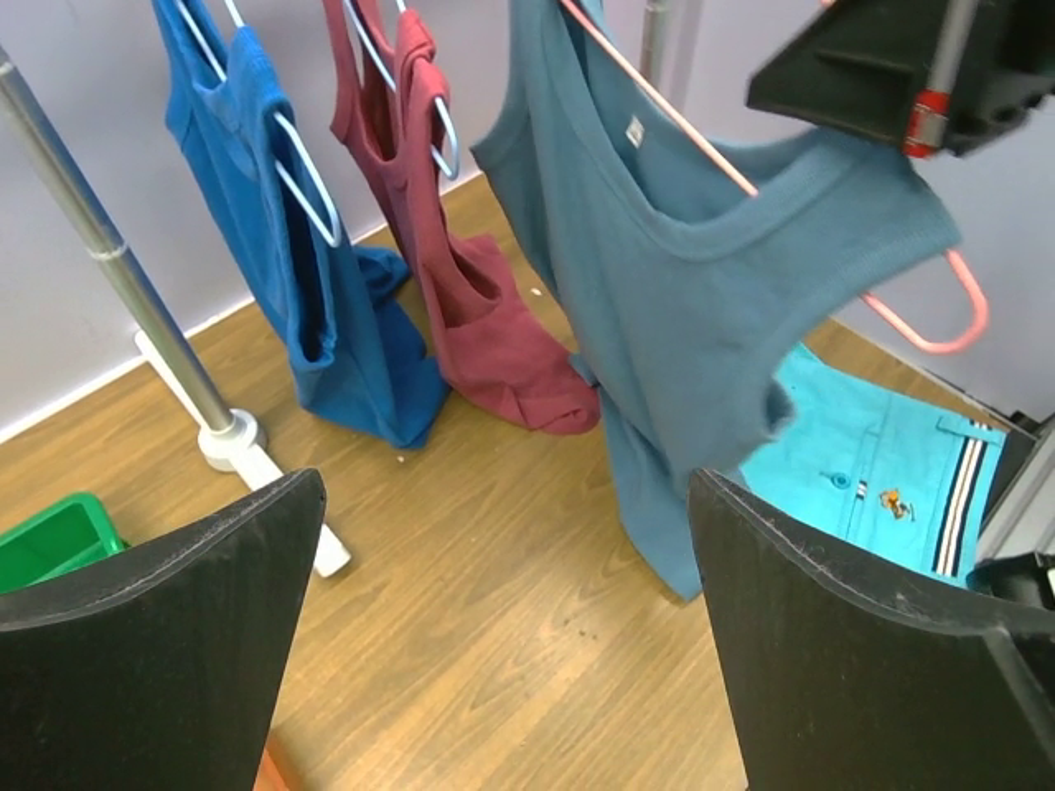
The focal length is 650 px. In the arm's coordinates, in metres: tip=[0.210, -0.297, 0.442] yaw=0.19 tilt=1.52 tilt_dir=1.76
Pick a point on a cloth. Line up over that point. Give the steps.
Cloth: at (365, 374)
Where the gripper would land: (513, 763)
Gap right in the image ≈ -0.132 m
Gap up in the image ≈ 0.280 m
Image right, in the arm's axes = (cos(yaw), sin(yaw)) = (cos(0.19), sin(0.19)) = (0.982, 0.189)
Image up, in the arm's axes = (-sin(yaw), cos(yaw)) = (-0.189, 0.982)
Move = gap right × image right + gap up × image up = -0.132 × (0.982, 0.189) + 0.280 × (-0.189, 0.982) = (-0.183, 0.250) m
New position = tip + move = (0.210, -0.297) + (-0.183, 0.250) = (0.027, -0.047) m
Distance to move = √((-0.183)² + 0.250²) = 0.310 m
Lined up before moving (within 0.02 m)? 0.310 ≥ 0.02, so no
